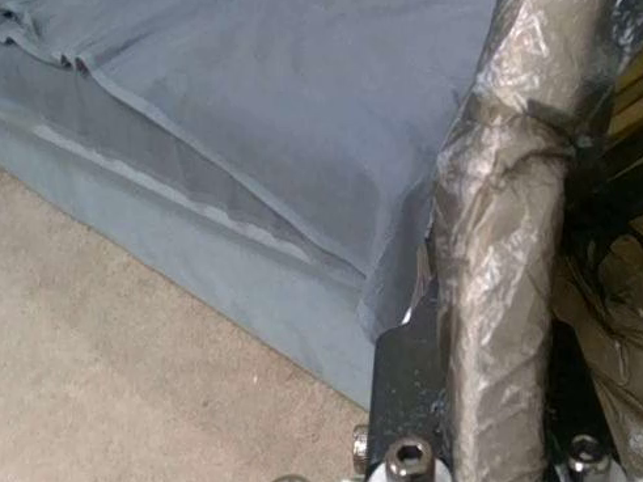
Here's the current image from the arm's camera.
1. Pick the farther one: the spot at pixel (225, 74) or the spot at pixel (17, 121).
the spot at pixel (17, 121)
2. Does the spot at pixel (114, 304) appear closer to the camera than the spot at pixel (138, 425) in this picture? Answer yes or no.
no
3. In terms of depth, which comes first from the camera: the spot at pixel (42, 59) or the spot at pixel (265, 263)?
the spot at pixel (265, 263)
4. The spot at pixel (42, 59) from the spot at pixel (17, 121), distance? Roughly is fine.
19 cm
5. Distance of the spot at pixel (187, 442) from the lens? Roughly is fine.
71 cm
